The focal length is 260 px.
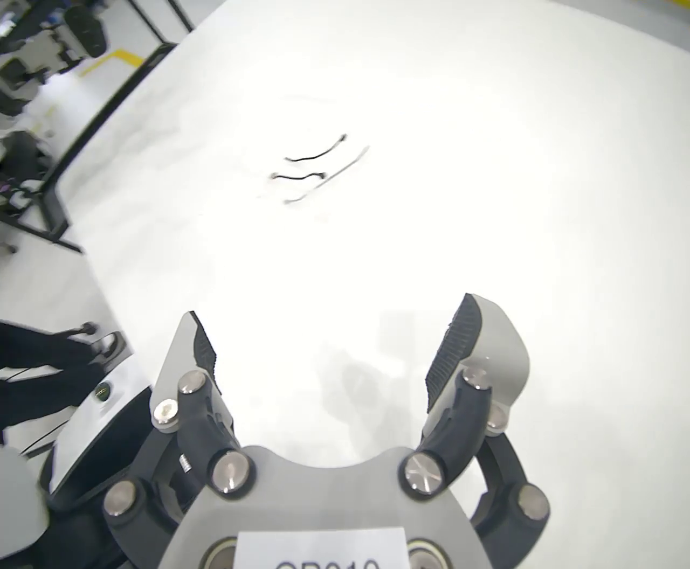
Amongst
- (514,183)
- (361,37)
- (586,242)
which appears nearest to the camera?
(586,242)

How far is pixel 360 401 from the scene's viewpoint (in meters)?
0.204

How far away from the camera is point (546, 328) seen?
0.179m

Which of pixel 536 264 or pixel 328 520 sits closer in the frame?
pixel 328 520

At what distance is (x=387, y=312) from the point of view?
0.216 m

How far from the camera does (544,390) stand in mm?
169

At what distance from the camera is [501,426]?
7.5 centimetres

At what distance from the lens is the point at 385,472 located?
0.065m

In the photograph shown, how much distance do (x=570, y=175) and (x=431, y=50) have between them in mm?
219

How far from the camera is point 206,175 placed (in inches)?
12.66

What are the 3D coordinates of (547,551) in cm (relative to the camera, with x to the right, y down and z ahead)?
(13.7, 16.2, 14.4)

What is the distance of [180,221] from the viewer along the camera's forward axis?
312 millimetres

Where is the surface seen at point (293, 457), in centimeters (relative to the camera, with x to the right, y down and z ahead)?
(-2.9, 13.2, 20.8)

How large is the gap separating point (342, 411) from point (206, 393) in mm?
152

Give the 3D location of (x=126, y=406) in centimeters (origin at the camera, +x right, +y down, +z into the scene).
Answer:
(-42.9, 24.3, 54.6)

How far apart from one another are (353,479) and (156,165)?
445 millimetres

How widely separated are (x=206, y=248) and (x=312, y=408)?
20.3 cm

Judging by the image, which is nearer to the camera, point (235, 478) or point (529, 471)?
point (235, 478)

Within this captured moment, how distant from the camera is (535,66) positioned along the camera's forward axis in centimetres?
23.3

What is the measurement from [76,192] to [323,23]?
47.0cm

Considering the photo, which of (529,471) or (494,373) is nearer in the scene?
(494,373)

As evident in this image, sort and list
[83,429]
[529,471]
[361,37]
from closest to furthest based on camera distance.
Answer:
[529,471] < [361,37] < [83,429]

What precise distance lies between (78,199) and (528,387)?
616mm
